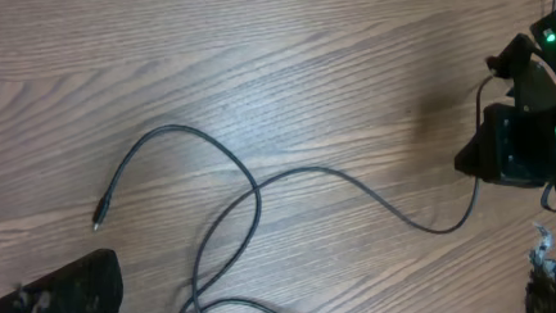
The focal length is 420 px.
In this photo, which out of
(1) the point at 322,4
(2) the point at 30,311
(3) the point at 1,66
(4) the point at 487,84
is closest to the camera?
(2) the point at 30,311

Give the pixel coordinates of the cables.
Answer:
[254, 199]

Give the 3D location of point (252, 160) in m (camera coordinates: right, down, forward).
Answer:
(-0.026, 0.004, 0.455)

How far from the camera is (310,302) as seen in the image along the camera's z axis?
46.6 centimetres

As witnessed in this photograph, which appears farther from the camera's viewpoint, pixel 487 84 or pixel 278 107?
pixel 487 84

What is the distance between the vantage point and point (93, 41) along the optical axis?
16.88 inches

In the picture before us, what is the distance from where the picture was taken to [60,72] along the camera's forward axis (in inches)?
16.69

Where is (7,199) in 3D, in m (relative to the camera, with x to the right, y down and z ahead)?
(-0.246, 0.038, 0.416)

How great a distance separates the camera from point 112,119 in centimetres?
43.2

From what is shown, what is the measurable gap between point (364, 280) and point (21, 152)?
0.371 m

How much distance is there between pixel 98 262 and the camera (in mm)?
93

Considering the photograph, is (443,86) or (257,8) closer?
(257,8)

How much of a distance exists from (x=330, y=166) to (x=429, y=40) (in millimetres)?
203

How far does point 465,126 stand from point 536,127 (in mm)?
187

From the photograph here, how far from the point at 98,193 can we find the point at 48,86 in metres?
0.112

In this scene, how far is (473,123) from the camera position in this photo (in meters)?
0.504

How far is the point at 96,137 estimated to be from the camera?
1.409 ft

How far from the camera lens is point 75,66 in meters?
0.426
